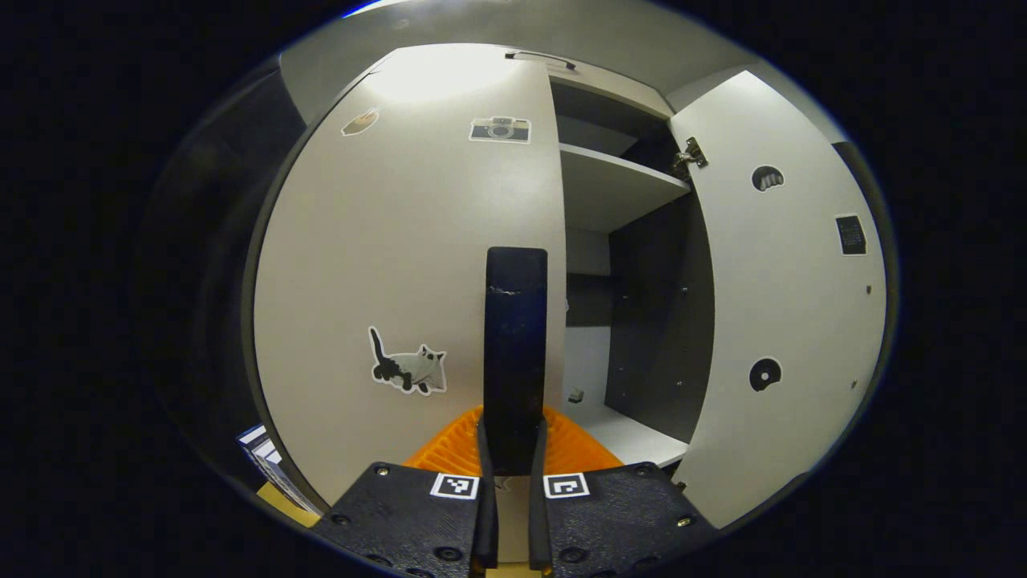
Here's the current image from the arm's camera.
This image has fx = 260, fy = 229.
[request] Should I advise someone starting from the hinge at <688, 154> to search to the left in the image for the handle at <513, 337>?
[reply] yes
[request] Would the lens need a longer focus distance for the handle at <513, 337> than for the hinge at <688, 154>?
[reply] no
[request] Suppose a sound pulse were emitted from the camera. Which would it hit later, the handle at <513, 337> or the hinge at <688, 154>?
[reply] the hinge
[request] From the camera's spot, on which side of the handle at <513, 337> should I tell someone to look for the hinge at <688, 154>, right or left?
[reply] right
